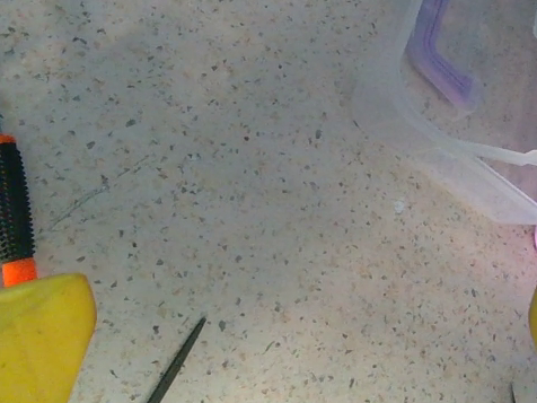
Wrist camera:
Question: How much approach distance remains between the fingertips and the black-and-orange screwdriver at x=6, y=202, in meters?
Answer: 0.057 m

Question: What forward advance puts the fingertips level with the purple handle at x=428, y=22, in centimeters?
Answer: 22.8 cm

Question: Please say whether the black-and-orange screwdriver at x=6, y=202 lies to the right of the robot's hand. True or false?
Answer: False

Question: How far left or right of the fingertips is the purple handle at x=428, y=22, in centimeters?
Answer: 7.6 cm right

